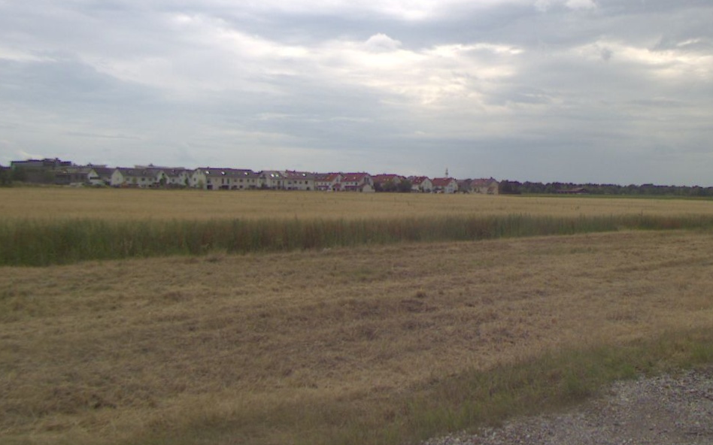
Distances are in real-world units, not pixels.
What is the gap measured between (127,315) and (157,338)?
1.79m

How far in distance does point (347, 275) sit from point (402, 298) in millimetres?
3241

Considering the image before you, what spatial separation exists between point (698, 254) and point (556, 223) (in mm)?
11333

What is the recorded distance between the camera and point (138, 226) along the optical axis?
18817 millimetres

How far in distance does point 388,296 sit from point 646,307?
3959 mm

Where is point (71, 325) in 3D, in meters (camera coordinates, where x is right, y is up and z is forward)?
(-3.42, -1.19, 9.41)

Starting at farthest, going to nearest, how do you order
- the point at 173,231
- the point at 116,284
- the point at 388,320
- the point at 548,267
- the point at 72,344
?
the point at 173,231
the point at 548,267
the point at 116,284
the point at 388,320
the point at 72,344

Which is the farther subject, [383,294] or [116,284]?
[116,284]

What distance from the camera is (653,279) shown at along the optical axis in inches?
590

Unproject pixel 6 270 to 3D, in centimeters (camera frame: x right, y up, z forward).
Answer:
(-640, -84, 1445)

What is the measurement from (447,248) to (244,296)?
10.8 m

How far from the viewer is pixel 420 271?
15.9 metres

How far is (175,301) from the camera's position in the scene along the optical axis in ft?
38.6

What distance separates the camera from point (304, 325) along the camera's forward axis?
9095 mm

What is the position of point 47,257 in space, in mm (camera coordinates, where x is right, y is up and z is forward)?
(-6674, -727, 16990)

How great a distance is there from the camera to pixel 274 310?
10029 mm

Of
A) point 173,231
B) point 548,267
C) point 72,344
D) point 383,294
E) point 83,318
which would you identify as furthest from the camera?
point 173,231

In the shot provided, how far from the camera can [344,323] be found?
9240 mm

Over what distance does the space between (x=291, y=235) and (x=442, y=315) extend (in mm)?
12576

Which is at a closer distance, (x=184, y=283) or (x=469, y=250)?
(x=184, y=283)

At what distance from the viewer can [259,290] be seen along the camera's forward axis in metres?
13.0

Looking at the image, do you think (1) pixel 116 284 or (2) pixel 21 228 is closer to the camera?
(1) pixel 116 284

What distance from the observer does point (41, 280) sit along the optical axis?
13330mm
